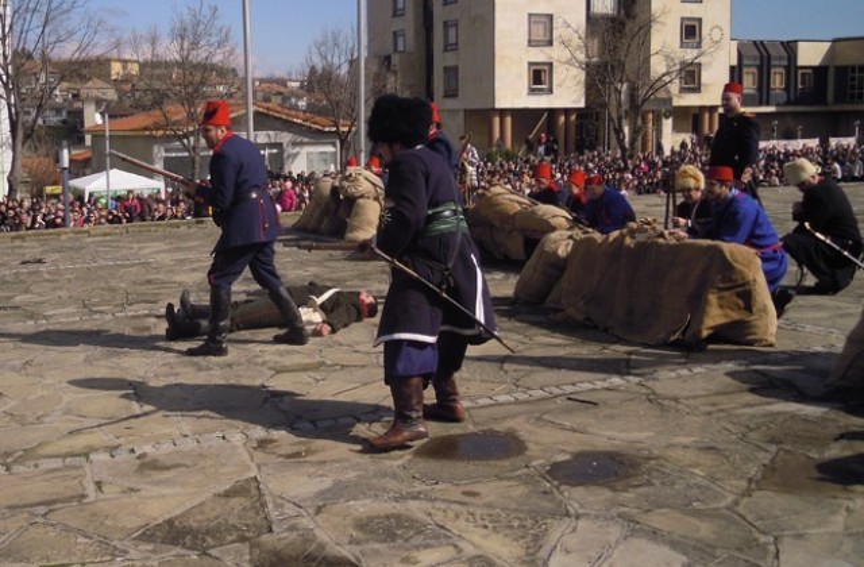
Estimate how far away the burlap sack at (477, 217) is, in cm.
1175.8
